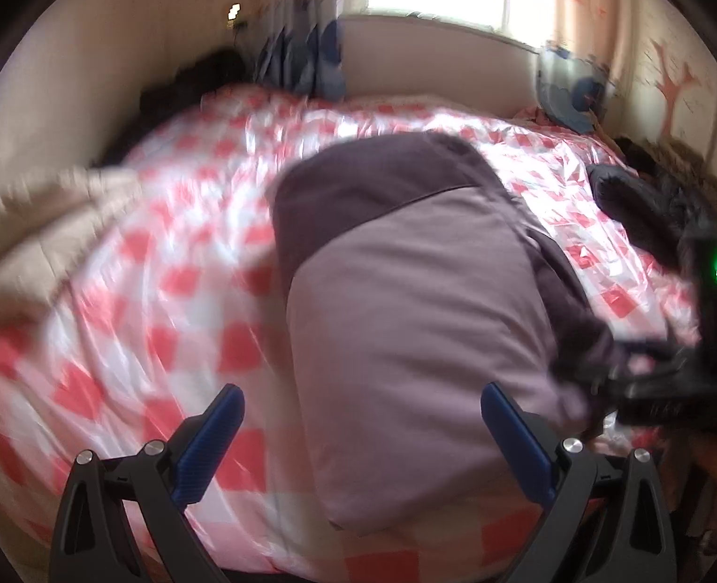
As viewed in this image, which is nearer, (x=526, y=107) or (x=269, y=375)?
(x=269, y=375)

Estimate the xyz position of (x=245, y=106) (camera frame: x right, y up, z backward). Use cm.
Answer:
(-30.8, 51.1, -62.6)

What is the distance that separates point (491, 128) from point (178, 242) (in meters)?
0.907

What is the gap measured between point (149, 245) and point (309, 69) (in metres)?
0.821

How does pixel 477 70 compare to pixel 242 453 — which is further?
pixel 477 70

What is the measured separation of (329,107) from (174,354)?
2.794 ft

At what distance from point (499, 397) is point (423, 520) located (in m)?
0.146

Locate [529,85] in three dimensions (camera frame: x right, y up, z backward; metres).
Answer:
(0.754, 0.931, -0.864)

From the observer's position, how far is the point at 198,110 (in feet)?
1.936

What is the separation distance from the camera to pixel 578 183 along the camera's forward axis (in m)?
0.610

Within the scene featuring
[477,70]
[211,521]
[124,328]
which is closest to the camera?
[211,521]

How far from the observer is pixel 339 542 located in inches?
5.83

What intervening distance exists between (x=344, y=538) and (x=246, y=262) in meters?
0.323

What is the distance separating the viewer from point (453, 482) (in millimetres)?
108

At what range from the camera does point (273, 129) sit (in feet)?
2.074

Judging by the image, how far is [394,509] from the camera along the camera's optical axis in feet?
0.357

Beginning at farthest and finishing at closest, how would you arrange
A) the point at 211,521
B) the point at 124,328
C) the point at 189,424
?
1. the point at 124,328
2. the point at 211,521
3. the point at 189,424

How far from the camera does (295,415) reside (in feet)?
0.719

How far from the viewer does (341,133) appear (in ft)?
2.119

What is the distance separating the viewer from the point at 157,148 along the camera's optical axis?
505 mm

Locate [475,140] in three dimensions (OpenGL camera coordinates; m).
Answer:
(0.336, 0.441, -0.701)

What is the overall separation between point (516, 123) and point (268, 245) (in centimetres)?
114.3
